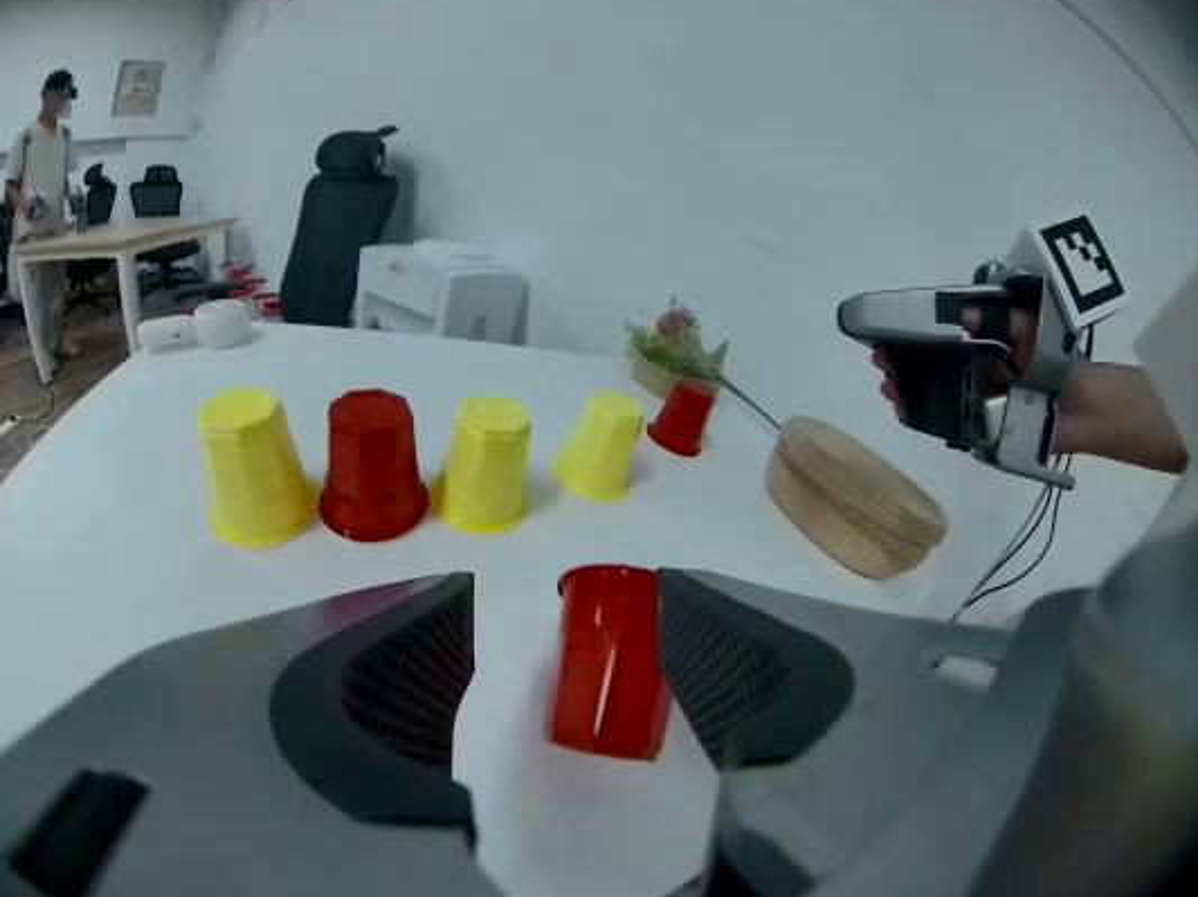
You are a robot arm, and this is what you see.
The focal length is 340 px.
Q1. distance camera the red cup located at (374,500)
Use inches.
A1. around 7.0 inches

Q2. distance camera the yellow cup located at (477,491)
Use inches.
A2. around 8.2 inches

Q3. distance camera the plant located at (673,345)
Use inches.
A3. around 21.3 inches

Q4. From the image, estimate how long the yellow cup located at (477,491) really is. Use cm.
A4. around 9.1 centimetres

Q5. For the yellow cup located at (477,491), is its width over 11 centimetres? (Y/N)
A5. N

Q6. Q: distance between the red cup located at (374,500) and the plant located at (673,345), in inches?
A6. around 19.1 inches

